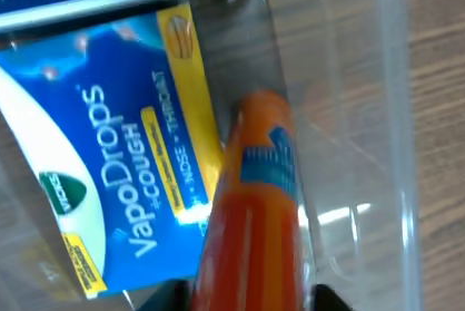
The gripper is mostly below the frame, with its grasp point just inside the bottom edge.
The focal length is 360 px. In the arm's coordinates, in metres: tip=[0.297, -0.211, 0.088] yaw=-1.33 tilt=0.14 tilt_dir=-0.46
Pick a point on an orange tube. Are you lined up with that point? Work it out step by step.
Orange tube: pixel (257, 259)
Where the gripper would land: (228, 172)
Gap right in the picture ≈ 0.002 m
Gap up in the picture ≈ 0.016 m, ignoring height (the point only appears below the landing spot because of the viewpoint)
Picture right, in the arm's axes = (cos(yaw), sin(yaw)) = (cos(-1.33), sin(-1.33)) = (0.238, -0.971)
Picture up, in the arm's axes = (-sin(yaw), cos(yaw)) = (0.971, 0.238)
Move = gap right × picture right + gap up × picture up = 0.002 × (0.238, -0.971) + 0.016 × (0.971, 0.238) = (0.016, 0.002) m
New position = tip + move = (0.297, -0.211) + (0.016, 0.002) = (0.313, -0.209) m
Distance to move = √(0.016² + 0.002²) = 0.016 m
Lined up (within 0.02 m)? 0.016 < 0.02, so yes
